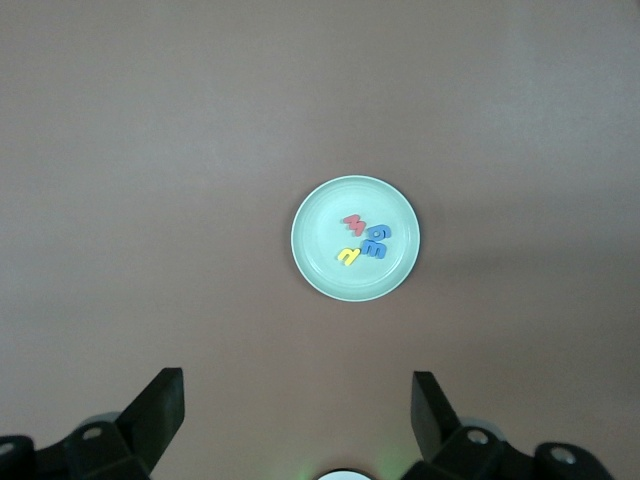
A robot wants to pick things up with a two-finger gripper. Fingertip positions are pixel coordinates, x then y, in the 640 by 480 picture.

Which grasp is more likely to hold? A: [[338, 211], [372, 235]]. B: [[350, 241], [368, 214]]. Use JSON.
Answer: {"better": "B", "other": "too_narrow"}

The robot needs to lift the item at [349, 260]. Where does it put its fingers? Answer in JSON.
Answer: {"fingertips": [[357, 212], [358, 266]]}

